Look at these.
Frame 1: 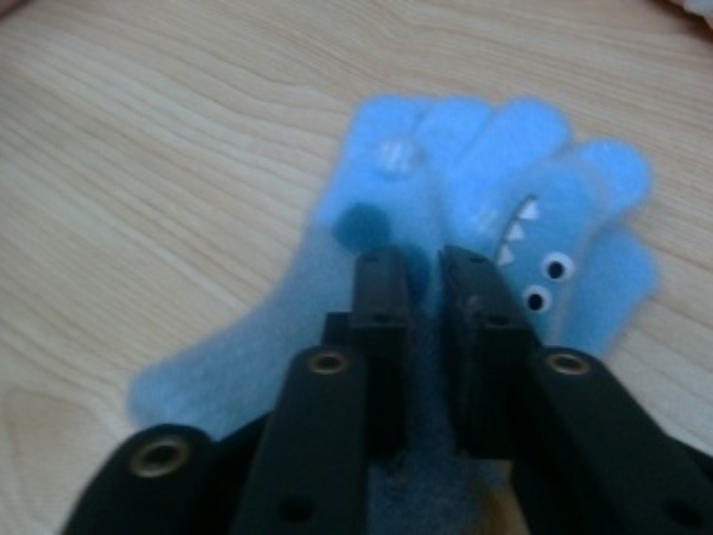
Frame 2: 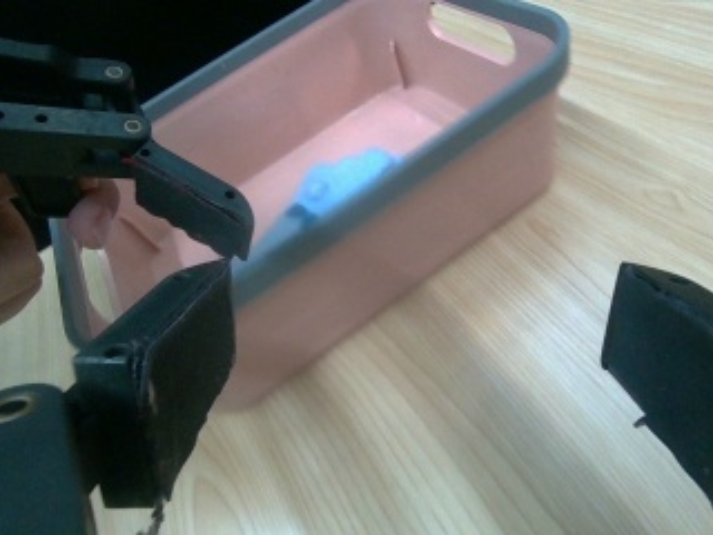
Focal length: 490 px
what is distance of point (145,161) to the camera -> 5.8 inches.
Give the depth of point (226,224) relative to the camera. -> 5.9 inches.
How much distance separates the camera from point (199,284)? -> 3.4 inches.
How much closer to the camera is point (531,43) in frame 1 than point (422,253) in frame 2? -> 3.1 inches.
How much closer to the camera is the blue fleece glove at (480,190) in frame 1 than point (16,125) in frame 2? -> 1.1 inches.
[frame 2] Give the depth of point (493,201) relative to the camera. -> 10.0 inches.
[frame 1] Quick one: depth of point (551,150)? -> 4.4 inches.
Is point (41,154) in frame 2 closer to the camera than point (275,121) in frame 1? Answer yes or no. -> Yes.
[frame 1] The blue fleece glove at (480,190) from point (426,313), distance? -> 1.3 inches.
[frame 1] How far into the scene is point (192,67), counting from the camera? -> 7.4 inches.
